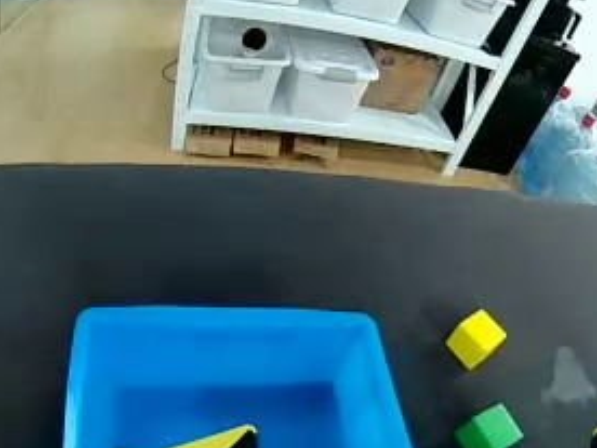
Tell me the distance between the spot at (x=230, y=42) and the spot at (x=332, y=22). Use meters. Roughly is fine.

0.32 meters

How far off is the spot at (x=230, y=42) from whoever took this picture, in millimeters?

1378 millimeters

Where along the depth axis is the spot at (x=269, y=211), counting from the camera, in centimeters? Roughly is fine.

41 centimeters

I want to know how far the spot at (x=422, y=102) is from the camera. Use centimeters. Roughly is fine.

175 centimeters

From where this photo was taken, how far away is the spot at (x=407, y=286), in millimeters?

375 millimeters

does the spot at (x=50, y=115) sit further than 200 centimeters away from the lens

Nope

